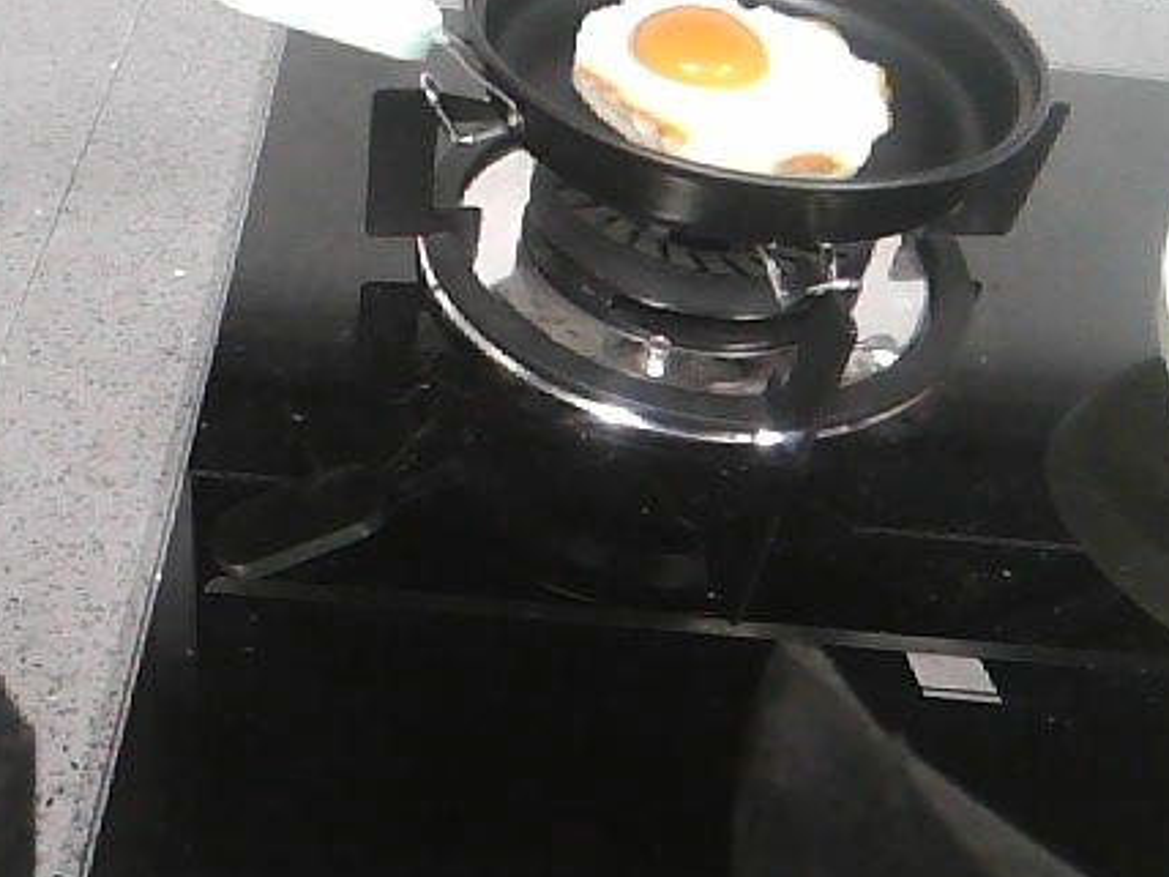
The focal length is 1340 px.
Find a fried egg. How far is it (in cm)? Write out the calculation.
Location: (703, 75)
Edge pixels: (577, 35), (885, 130)
Size in the image = √((885 − 577)² + (130 − 35)²) = 322 px
Physical size ≈ 9.3 cm
Distance = focal length × physical size / size in the image = 1340 × 9.3 / 322 = 38.7 cm
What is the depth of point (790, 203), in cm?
32.6
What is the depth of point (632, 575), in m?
0.346
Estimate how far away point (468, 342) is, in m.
0.405
